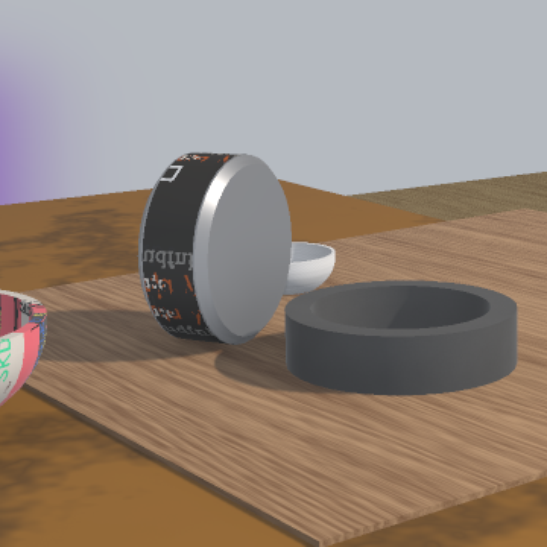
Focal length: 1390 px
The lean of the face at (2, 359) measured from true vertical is 8 deg.
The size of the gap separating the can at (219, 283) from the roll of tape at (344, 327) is 2.3 cm.
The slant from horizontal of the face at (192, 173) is 29 deg.
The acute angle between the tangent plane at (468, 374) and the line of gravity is 0 deg.
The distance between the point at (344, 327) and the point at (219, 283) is 6.7 cm.
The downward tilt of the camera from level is 13 deg.
